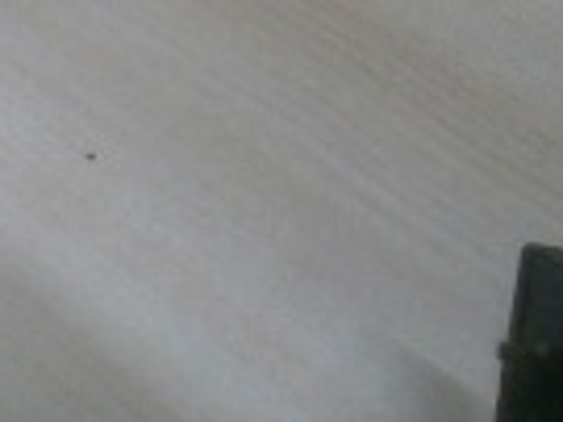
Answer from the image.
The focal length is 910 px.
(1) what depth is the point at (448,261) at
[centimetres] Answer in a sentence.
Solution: The depth at the point at (448,261) is 13.3 centimeters.
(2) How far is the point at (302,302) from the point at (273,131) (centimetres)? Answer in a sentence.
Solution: The estimated distance from the point at (273,131) to the point at (302,302) is 2.7 centimeters.
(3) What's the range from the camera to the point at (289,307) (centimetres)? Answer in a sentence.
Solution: Relative to the camera, the point at (289,307) sits at a depth of 12.7 centimeters.
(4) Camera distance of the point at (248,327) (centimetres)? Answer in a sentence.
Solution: The distance between the lens and the point at (248,327) is 12.6 centimeters.
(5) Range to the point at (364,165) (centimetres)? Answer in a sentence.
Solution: By my estimate, the point at (364,165) is 13.8 centimeters from the camera.
